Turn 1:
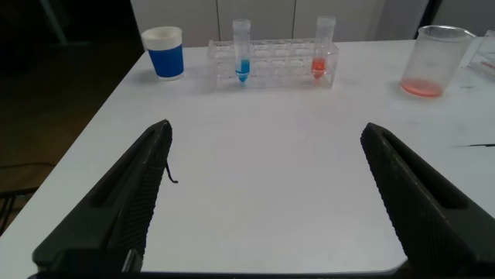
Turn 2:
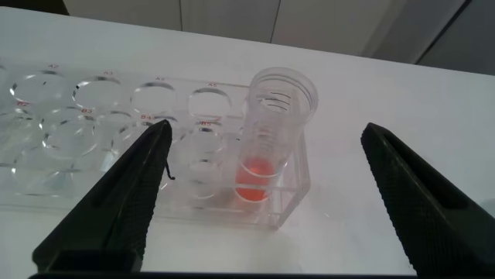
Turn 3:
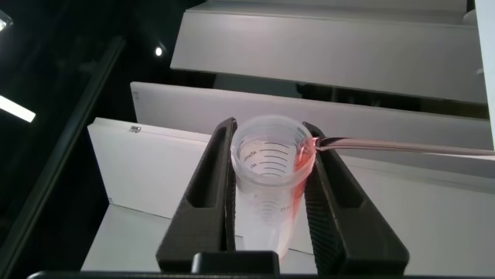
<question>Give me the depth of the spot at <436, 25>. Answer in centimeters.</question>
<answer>roughly 133.7 centimeters</answer>
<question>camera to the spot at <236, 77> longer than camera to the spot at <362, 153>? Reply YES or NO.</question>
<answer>YES</answer>
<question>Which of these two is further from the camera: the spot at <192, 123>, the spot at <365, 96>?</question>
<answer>the spot at <365, 96></answer>
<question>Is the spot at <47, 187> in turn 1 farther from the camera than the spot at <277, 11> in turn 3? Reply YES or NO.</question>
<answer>NO</answer>
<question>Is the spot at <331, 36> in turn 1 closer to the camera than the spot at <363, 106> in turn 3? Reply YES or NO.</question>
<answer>YES</answer>
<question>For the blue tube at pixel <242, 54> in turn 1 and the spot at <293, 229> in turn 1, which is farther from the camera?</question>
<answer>the blue tube at pixel <242, 54> in turn 1</answer>
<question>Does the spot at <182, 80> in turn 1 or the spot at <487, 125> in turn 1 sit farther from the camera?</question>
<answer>the spot at <182, 80> in turn 1</answer>
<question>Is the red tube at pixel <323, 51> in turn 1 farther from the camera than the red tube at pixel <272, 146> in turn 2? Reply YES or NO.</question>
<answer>YES</answer>
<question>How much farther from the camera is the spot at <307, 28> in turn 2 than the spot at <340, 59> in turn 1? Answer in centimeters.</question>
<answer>34.2 centimeters</answer>
